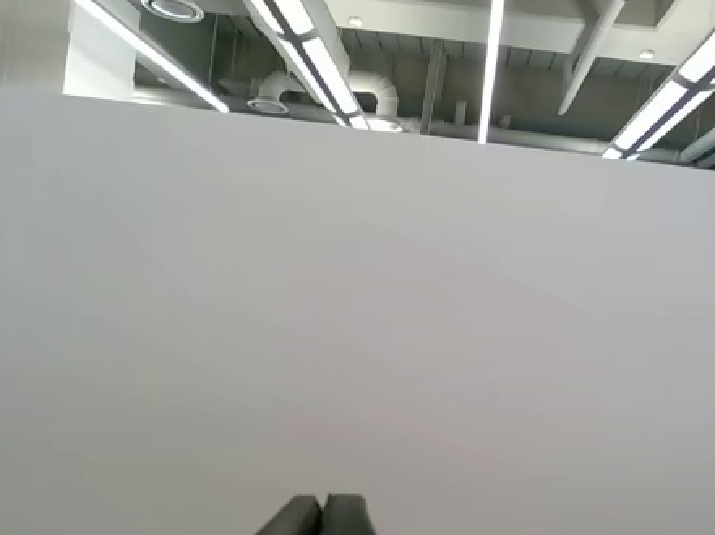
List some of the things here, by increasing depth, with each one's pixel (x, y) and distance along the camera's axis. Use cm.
- white ceiling pipe: [386, 94]; 433.3 cm
- white ceiling pipe: [268, 99]; 443.0 cm
- round ceiling speaker: [265, 106]; 447.9 cm
- white ceiling pipe: [496, 135]; 476.9 cm

